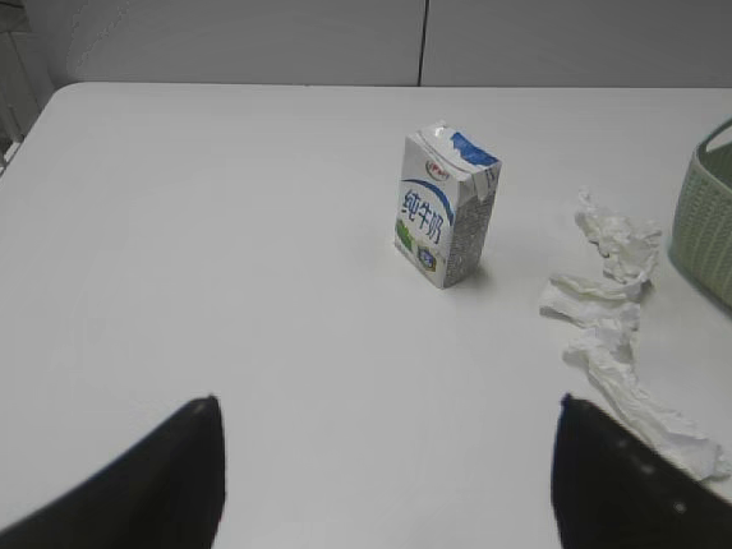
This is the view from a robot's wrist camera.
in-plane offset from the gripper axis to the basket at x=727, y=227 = right 24 centimetres; down 5 centimetres
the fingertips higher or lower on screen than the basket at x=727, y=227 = lower
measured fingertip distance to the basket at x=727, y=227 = 41 centimetres
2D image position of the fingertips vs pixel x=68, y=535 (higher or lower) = higher
